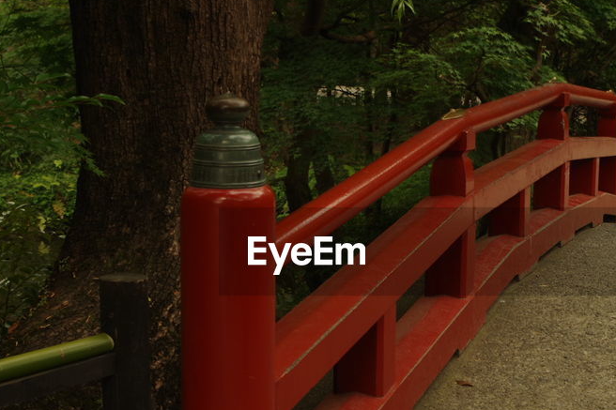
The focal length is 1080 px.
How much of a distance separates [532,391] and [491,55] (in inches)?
140

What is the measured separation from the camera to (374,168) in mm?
3563

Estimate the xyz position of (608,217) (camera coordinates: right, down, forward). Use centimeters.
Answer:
(245, 10, 866)

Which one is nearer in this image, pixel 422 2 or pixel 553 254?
pixel 553 254

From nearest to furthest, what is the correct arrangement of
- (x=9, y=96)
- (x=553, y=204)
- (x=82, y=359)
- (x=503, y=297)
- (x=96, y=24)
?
(x=82, y=359), (x=9, y=96), (x=96, y=24), (x=503, y=297), (x=553, y=204)

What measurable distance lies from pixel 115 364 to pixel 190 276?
278mm

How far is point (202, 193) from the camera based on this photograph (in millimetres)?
2547

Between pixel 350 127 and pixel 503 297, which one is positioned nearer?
pixel 503 297

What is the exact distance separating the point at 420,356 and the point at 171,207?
107cm

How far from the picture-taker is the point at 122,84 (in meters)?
3.89

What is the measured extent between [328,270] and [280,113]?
1.59 meters

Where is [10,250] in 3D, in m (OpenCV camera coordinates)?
(-1.89, 0.30, 7.09)

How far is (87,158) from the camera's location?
12.5ft

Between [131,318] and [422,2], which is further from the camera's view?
[422,2]

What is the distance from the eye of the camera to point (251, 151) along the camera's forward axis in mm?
2555

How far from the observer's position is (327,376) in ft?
16.4

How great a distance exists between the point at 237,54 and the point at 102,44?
1.54ft

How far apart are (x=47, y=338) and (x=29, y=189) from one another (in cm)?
379

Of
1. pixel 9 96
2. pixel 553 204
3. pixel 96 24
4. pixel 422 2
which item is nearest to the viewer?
pixel 9 96

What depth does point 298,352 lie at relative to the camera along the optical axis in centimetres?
300

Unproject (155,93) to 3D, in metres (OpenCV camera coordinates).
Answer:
(-0.53, -0.39, 3.88)

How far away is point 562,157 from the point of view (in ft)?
20.9

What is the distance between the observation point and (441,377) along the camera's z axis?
440 cm
